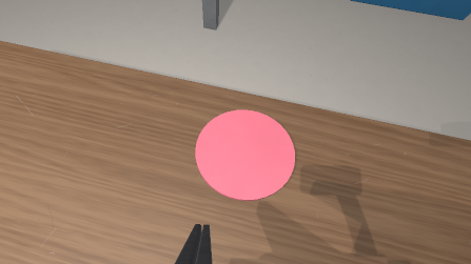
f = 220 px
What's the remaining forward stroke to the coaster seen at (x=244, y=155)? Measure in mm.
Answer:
130
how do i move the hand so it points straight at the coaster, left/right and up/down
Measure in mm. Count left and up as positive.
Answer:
-29, +1
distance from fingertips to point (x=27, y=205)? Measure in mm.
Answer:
199
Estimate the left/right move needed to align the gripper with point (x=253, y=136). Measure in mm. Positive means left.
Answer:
-38
